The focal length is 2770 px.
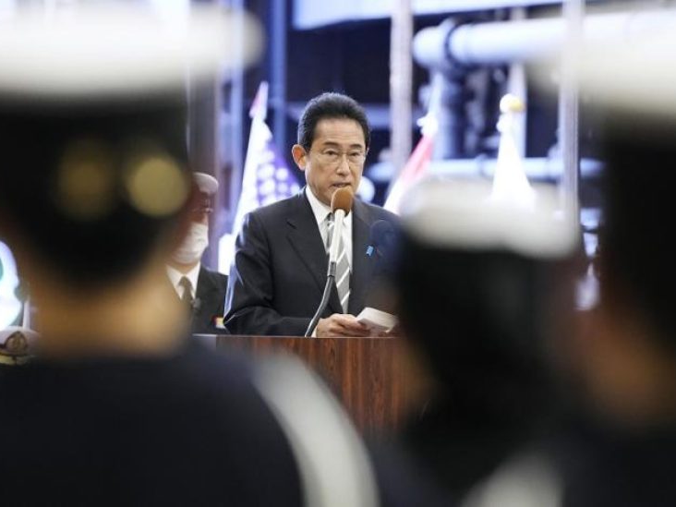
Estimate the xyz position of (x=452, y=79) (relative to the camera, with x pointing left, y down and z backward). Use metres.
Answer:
(-0.86, -1.30, -20.78)

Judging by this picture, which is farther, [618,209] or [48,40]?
[48,40]

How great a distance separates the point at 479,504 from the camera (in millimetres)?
1932

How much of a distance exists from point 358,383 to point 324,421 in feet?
12.5

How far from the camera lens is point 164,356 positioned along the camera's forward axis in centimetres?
204

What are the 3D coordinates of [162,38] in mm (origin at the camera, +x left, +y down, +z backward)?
(135, -165, -2124)

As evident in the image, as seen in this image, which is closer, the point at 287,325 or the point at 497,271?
the point at 497,271

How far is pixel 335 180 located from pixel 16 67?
5.96 m

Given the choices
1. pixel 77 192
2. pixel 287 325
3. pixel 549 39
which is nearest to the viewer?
pixel 77 192

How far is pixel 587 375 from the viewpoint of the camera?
186cm

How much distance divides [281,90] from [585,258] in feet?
63.1

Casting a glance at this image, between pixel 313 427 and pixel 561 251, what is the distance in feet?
0.73

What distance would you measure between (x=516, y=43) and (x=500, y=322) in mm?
18071

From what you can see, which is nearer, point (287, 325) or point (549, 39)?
point (287, 325)

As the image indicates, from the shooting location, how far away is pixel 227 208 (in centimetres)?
2053

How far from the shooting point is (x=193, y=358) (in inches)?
80.9

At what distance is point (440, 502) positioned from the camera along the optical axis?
1.98 meters

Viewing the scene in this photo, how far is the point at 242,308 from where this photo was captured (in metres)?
7.36

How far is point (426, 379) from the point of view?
2074 mm

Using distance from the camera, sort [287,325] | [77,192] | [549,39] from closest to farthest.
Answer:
1. [77,192]
2. [287,325]
3. [549,39]

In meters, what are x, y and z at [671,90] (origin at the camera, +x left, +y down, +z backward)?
(-0.21, -0.10, -1.71)

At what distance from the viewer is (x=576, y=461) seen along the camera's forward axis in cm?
181

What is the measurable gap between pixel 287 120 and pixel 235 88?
0.74 m
